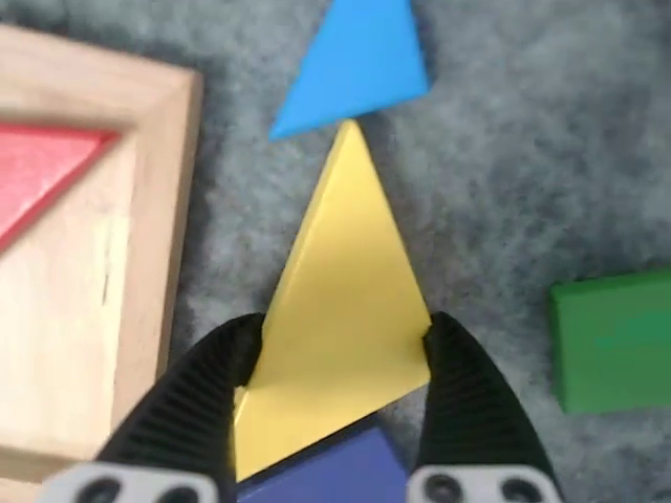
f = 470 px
1. What is the distance between the camera and the light blue triangle at (356, 68)?
9.4cm, roughly.
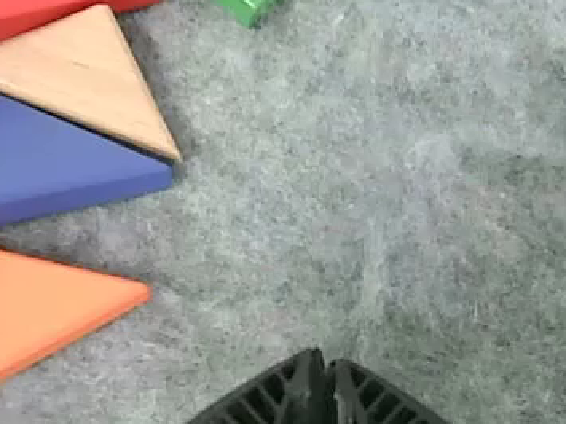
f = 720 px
2. What is the distance between the camera and the spot at (230, 180)?
15.8cm, roughly.
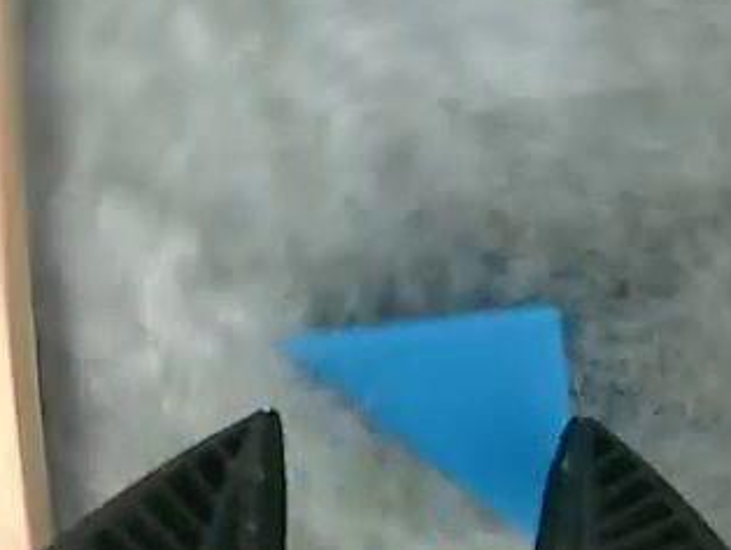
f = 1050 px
3. What is the distance between the camera and the blue triangle at (459, 390)?
12.6cm, roughly.
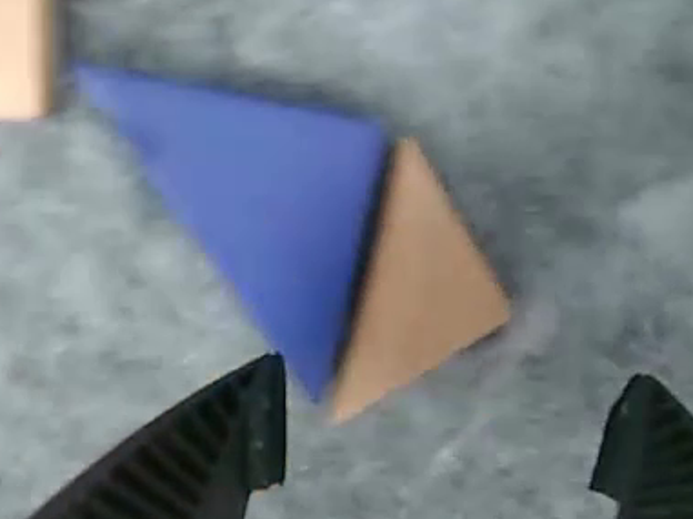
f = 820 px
4. What is the distance between the camera and the spot at (322, 461)?
15.0cm, roughly.
